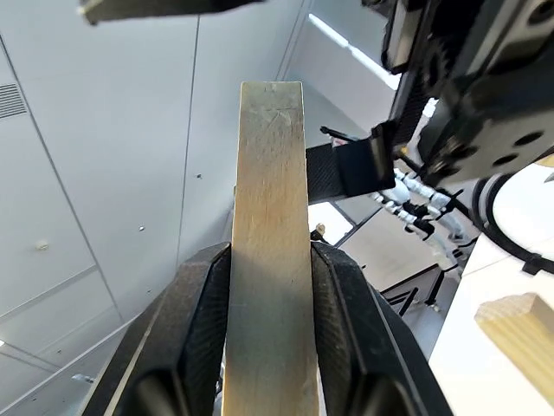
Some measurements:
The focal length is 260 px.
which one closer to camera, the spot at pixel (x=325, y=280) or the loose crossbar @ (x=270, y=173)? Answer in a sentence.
In the depth comparison of the spot at pixel (x=325, y=280) and the loose crossbar @ (x=270, y=173), the closer one is the spot at pixel (x=325, y=280).
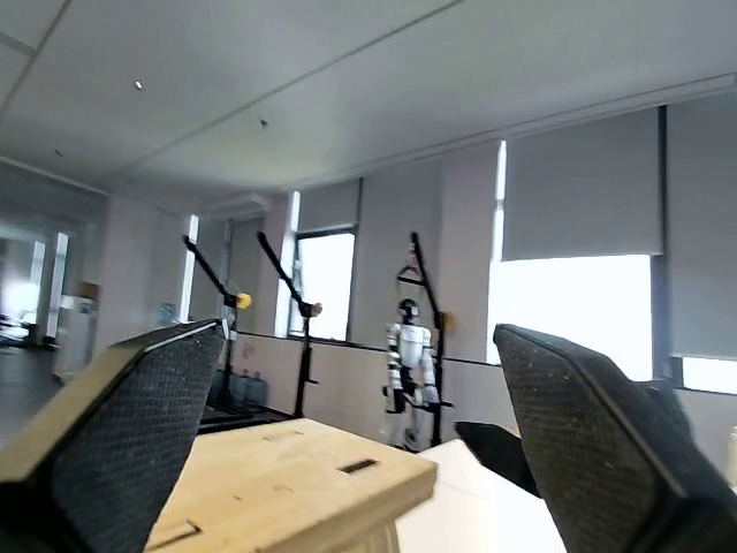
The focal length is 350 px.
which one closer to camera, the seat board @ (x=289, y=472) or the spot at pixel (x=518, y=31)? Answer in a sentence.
In the depth comparison of the seat board @ (x=289, y=472) and the spot at pixel (x=518, y=31), the closer one is the seat board @ (x=289, y=472).
